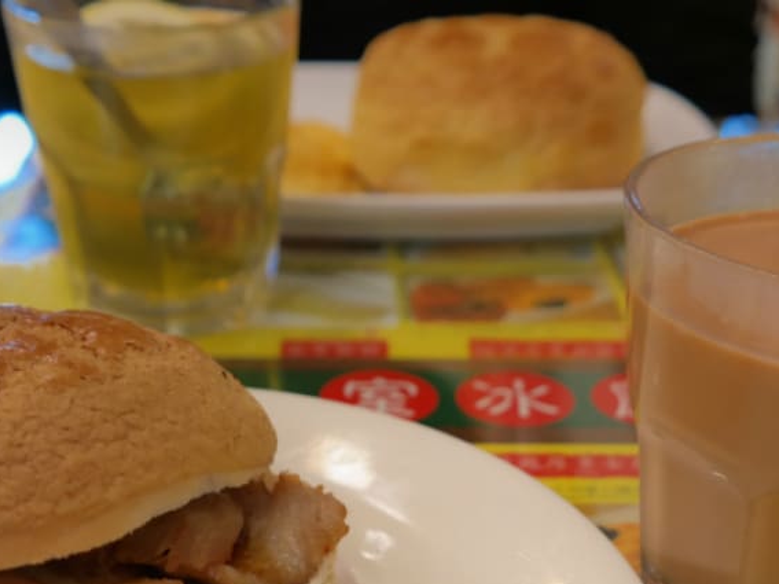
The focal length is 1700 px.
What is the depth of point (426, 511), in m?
0.365
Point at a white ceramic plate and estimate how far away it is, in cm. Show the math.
Pixel: (460, 210)
Edge pixels: (283, 197), (713, 133)
Apparent size = √((713 - 283)² + (197 - 133)²) = 435 px
Real size ≈ 13.2 cm
Distance from the camera = focal length · real size / apparent size = 1700 · 13.2 / 435 = 51.6 cm
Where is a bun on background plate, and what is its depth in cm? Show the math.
Pixel: (495, 106)
Edge pixels: (353, 109), (640, 103)
Apparent size = √((640 - 353)² + (109 - 103)²) = 287 px
Real size ≈ 8.8 cm
Distance from the camera = focal length · real size / apparent size = 1700 · 8.8 / 287 = 52.1 cm
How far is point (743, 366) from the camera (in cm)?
31.2
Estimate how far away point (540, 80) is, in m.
0.515
